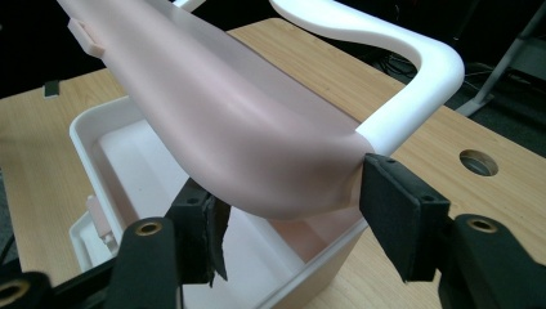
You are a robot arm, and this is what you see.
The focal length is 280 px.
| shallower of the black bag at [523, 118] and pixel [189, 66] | not in frame |
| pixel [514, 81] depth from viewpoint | 173.7 cm |
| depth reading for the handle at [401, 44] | 17.2 cm |
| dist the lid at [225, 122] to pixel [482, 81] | 209.4 cm |
